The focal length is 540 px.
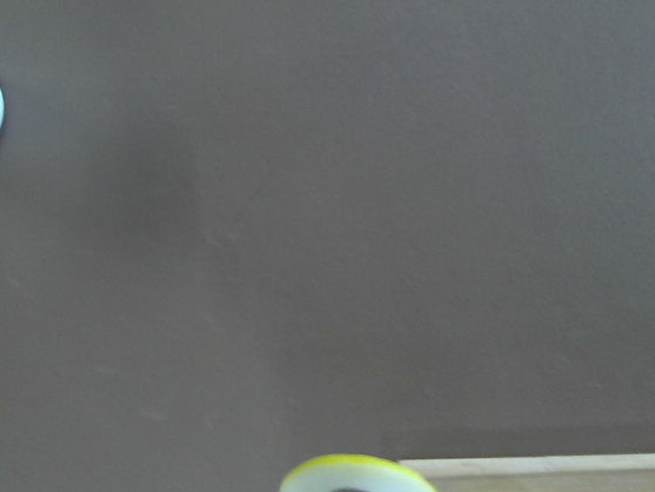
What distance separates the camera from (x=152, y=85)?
0.295 meters

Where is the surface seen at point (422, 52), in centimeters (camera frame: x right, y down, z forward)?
(4.9, -9.9, 28.0)

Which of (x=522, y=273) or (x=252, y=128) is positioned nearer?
(x=522, y=273)

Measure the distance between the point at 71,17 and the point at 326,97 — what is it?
0.156 m

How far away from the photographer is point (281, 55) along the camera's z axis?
288mm

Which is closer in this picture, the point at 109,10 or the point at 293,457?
the point at 293,457

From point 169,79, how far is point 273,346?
155 mm

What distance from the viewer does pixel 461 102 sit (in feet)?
0.903

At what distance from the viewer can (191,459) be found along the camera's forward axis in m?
0.273

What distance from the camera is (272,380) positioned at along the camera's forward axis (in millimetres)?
272

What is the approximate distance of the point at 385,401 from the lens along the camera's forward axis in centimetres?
26.5

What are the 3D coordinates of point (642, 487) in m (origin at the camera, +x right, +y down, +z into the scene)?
(0.133, 0.102, 0.234)

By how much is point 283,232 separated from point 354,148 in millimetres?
56

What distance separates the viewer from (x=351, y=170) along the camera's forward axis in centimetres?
27.8

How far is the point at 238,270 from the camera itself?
0.279 m

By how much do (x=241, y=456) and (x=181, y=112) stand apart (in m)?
0.182

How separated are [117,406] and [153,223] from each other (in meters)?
0.097

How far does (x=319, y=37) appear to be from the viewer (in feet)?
0.941

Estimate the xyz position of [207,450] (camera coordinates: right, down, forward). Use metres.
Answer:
(-0.060, 0.103, 0.272)

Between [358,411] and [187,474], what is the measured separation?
9.2cm
